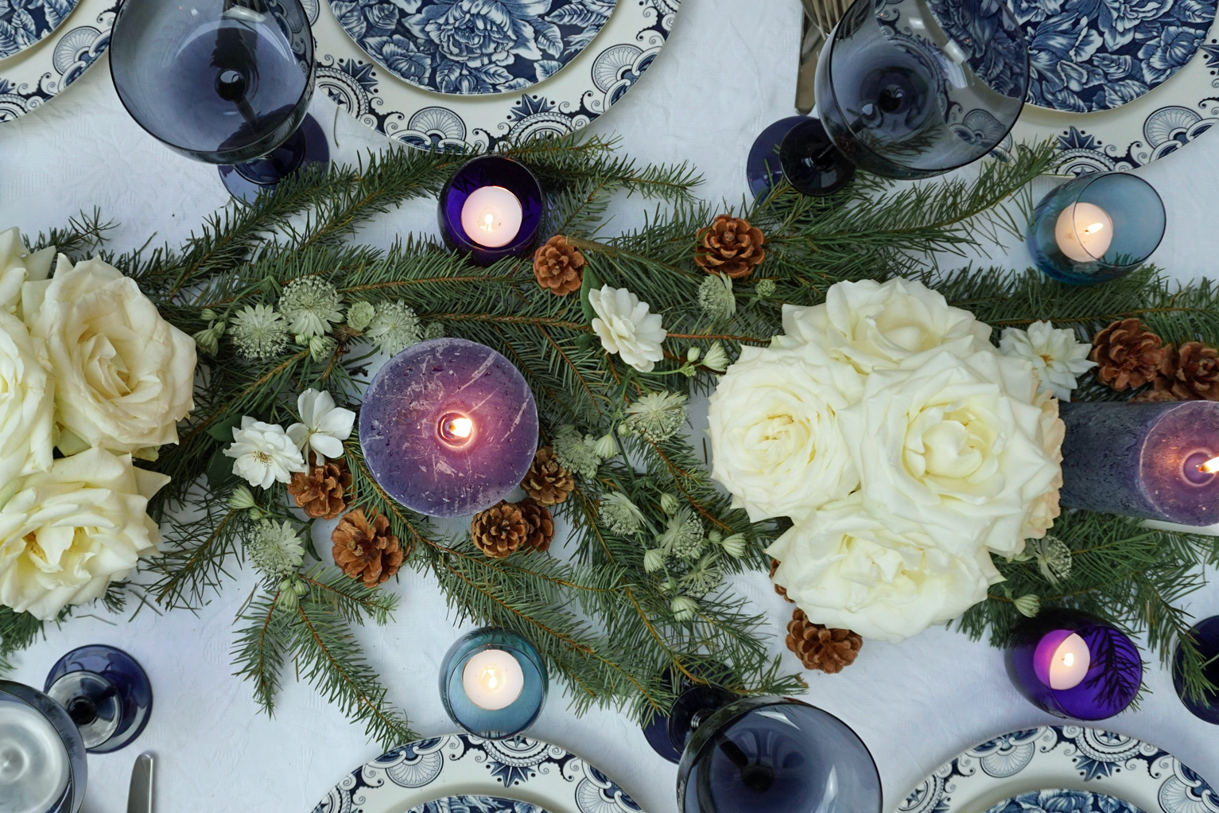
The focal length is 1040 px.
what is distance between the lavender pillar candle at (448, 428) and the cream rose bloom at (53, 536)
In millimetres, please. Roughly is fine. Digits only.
169

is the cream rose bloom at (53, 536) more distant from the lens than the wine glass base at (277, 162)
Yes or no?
No.

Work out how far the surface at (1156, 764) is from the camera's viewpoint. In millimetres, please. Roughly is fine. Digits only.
573

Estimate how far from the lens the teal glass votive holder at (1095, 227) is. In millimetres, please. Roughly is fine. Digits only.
549

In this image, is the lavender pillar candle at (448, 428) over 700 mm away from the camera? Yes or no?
No.

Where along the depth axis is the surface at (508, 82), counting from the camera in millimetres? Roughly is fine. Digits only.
565

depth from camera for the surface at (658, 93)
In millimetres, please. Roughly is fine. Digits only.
579

